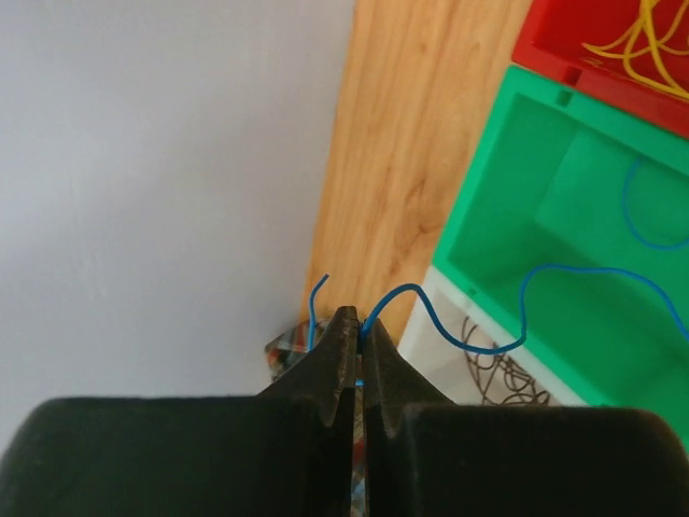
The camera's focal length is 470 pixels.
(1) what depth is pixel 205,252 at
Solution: About 47.6 cm.
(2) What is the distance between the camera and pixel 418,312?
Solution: The depth is 30.6 cm.
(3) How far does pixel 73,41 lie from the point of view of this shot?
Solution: Pixel 73,41 sits about 32.0 cm away.
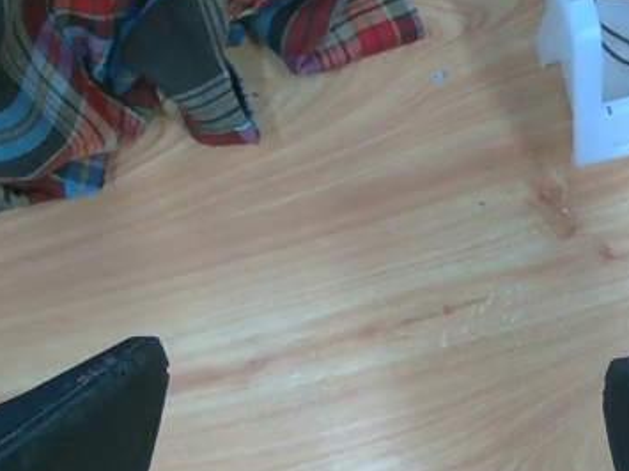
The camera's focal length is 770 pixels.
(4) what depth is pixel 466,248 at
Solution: About 34.9 cm.
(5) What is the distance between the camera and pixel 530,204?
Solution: The depth is 34.6 cm.
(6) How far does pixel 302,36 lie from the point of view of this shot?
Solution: Pixel 302,36 sits about 34.0 cm away.
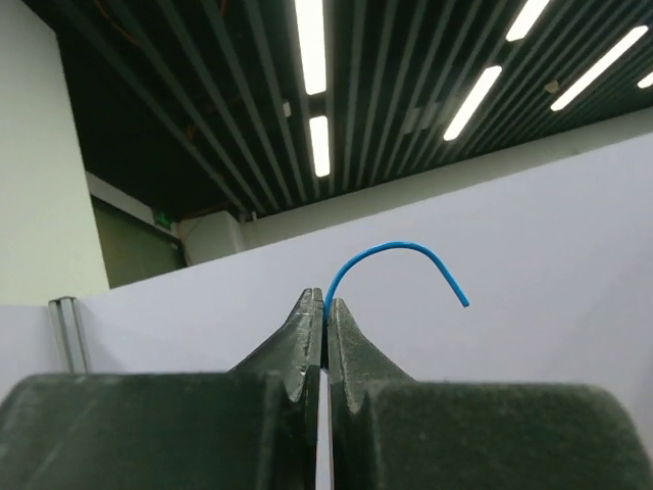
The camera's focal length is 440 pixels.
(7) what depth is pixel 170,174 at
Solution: About 336.8 cm.
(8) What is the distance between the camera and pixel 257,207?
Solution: The depth is 438.5 cm.
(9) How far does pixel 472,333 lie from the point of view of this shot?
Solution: Pixel 472,333 sits about 68.3 cm away.
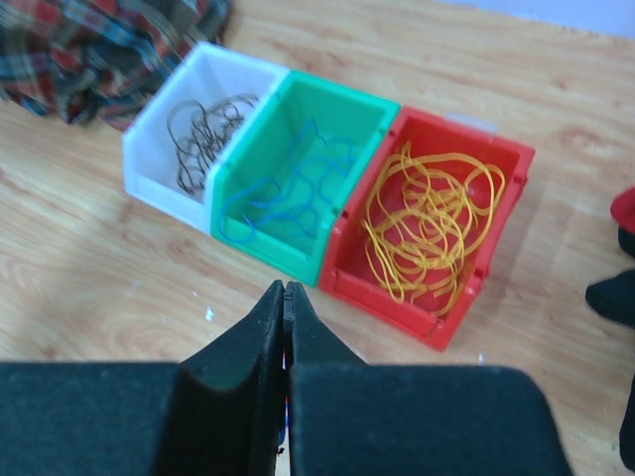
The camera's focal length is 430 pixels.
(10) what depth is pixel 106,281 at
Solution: About 45.2 cm.
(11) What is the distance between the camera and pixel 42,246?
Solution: The depth is 48.3 cm.
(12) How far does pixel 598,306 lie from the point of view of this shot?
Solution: Pixel 598,306 sits about 22.3 cm away.
